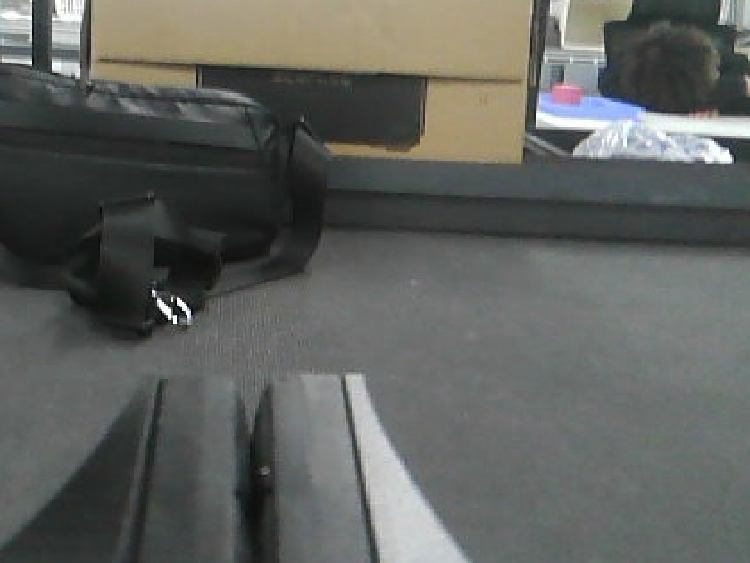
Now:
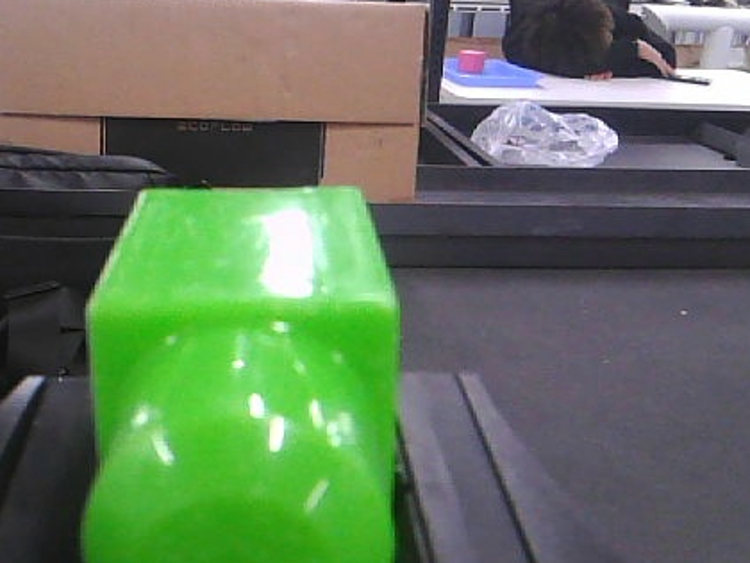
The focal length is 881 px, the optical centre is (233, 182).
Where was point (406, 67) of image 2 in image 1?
[514, 21]
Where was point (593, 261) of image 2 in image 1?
[720, 237]
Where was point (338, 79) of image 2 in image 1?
[441, 33]
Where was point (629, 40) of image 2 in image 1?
[736, 78]
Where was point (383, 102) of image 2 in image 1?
[489, 56]
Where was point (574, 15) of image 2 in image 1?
[676, 48]
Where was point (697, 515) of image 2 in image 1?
out of view
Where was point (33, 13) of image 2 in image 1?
out of view
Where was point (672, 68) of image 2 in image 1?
out of view
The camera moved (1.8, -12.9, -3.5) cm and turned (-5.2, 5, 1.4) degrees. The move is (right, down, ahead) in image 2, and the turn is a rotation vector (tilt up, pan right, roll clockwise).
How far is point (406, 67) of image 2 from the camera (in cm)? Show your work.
Same point in image 1: (514, 21)
Lens distortion: small
Without the rotation = (514, 21) rotated by (5.2, -5, -1.4) degrees = (431, -64)
Disparity in y = -64 - 67 = -131 px
Pixels from centre = -64 - 182 = -246 px
Depth = (focal length * move down - pixels from centre * move ahead) / disparity = (881 * (-12.9) - (-246) * (-3.5)) / (-131) = (-11364.9 - 861) / (-131) = -12225.9 / (-131) = 93.3 cm
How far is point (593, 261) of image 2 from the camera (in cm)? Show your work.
Same point in image 1: (720, 237)
Lens distortion: small
Without the rotation = (720, 237) rotated by (5.2, -5, -1.4) degrees = (624, 146)
Disparity in y = 146 - 261 = -115 px
Pixels from centre = 146 - 182 = -36 px
Depth = (focal length * move down - pixels from centre * move ahead) / disparity = (881 * (-12.9) - (-36) * (-3.5)) / (-115) = (-11364.9 - 126) / (-115) = -11490.9 / (-115) = 99.9 cm
